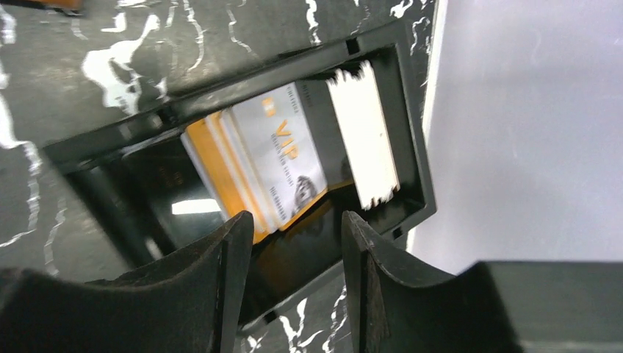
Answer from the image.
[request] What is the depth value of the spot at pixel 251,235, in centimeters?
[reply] Looks like 14.4 cm.
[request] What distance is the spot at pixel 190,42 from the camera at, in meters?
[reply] The camera is 0.188 m from the spot at pixel 190,42.
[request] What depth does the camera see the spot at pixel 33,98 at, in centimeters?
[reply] Depth: 16.2 cm.
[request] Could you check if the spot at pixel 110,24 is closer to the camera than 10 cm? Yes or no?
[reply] No
